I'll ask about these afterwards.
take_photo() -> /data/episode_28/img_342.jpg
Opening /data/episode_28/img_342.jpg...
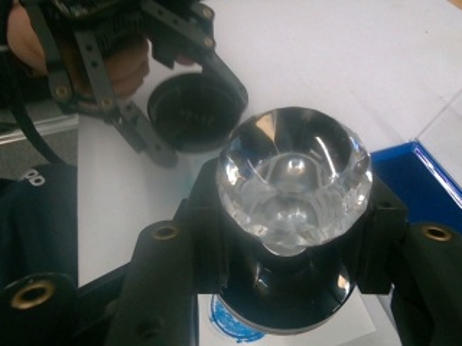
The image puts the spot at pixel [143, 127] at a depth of 17.4 cm.
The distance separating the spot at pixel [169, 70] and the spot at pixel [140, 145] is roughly 18.8 cm.
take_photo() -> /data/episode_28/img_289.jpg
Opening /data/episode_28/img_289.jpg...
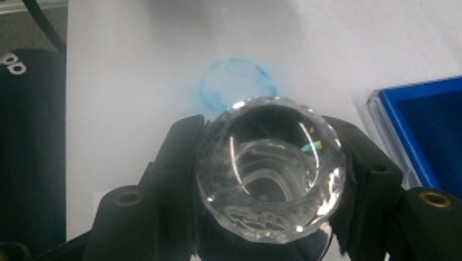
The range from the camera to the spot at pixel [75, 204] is 17.6 cm.
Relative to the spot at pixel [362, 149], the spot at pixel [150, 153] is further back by 10.7 cm.
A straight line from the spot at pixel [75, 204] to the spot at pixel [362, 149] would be 15.1 cm long.
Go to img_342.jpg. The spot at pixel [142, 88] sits 32.2 cm from the camera.
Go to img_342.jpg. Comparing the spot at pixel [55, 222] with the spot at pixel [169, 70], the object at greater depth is the spot at pixel [169, 70].
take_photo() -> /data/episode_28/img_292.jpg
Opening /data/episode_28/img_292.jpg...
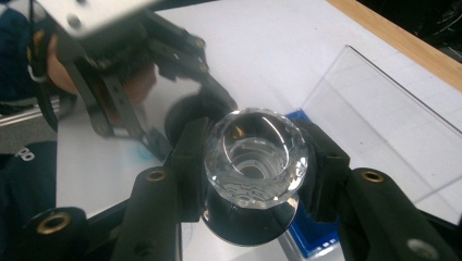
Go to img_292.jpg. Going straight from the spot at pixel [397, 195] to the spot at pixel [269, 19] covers 43.2 cm.
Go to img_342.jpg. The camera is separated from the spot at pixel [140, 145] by 17.6 cm.
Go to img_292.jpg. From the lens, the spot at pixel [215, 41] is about 38.4 cm away.
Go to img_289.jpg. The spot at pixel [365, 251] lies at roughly 7.9 cm from the camera.
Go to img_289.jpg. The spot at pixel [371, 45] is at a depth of 23.5 cm.
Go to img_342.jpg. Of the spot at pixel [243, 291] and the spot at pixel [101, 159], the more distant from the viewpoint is the spot at pixel [101, 159].
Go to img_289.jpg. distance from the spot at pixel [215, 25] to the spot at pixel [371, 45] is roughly 11.1 cm
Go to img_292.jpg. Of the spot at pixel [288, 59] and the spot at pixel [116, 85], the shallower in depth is the spot at pixel [116, 85].
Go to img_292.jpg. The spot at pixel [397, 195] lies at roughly 6.1 cm from the camera.
